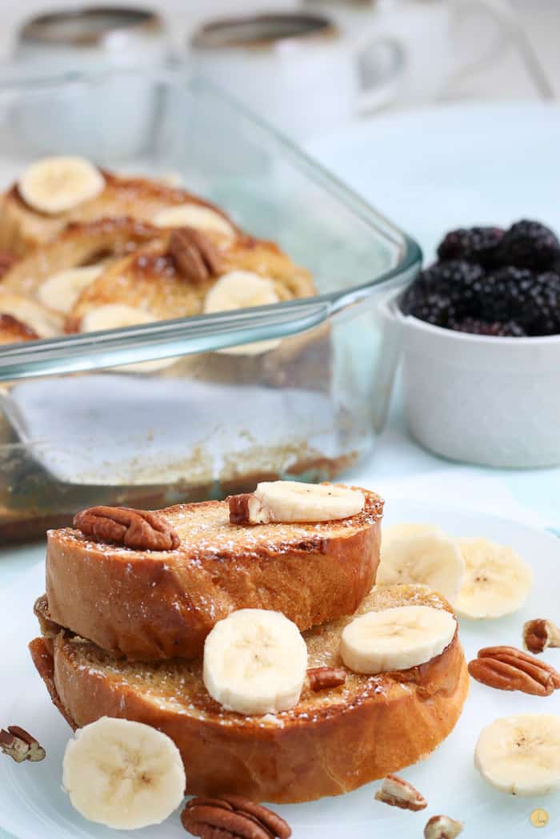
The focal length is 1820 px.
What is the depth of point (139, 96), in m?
0.961
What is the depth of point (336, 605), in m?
0.503
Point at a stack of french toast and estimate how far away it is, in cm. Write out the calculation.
Pixel: (252, 638)
Opposite edges: (47, 588), (463, 692)
Size in the image = √((463 - 47)² + (692 - 588)²) = 429 px
Physical size ≈ 11.4 cm
Depth = focal length · physical size / size in the image = 1820 · 11.4 / 429 = 48.4 cm
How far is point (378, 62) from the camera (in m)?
1.068
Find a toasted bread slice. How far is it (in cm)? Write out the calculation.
Pixel: (279, 740)
Opposite edges: (54, 700), (458, 717)
Size in the image = √((458 - 54)² + (717 - 700)²) = 404 px
Physical size ≈ 10.5 cm
Depth = focal length · physical size / size in the image = 1820 · 10.5 / 404 = 47.3 cm
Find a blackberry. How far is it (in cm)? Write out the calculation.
Pixel: (444, 292)
Opposite edges: (404, 312), (484, 272)
Size in the image = √((484 - 404)² + (312 - 272)²) = 89 px
Physical size ≈ 3.2 cm
Depth = focal length · physical size / size in the image = 1820 · 3.2 / 89 = 65.4 cm
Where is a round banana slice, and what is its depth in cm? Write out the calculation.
Pixel: (123, 773)
Opposite edges: (65, 753), (184, 793)
Size in the image = √((184 - 65)² + (793 - 753)²) = 126 px
Physical size ≈ 3.1 cm
Depth = focal length · physical size / size in the image = 1820 · 3.1 / 126 = 44.8 cm
